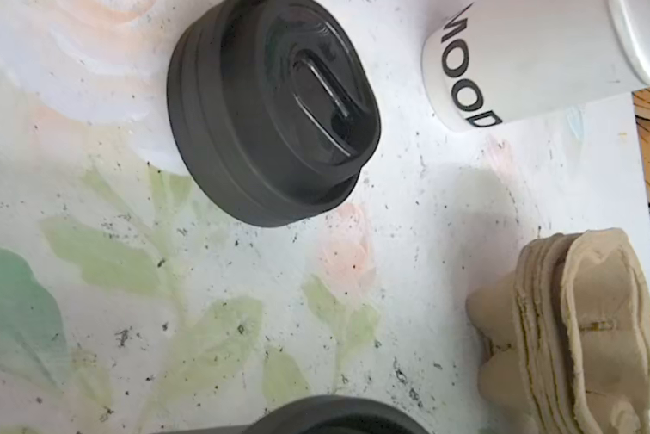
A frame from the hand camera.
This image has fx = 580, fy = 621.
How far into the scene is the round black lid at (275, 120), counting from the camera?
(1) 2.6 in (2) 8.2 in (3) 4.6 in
(2)
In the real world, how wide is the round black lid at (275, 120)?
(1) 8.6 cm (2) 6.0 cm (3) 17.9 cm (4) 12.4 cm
(1)
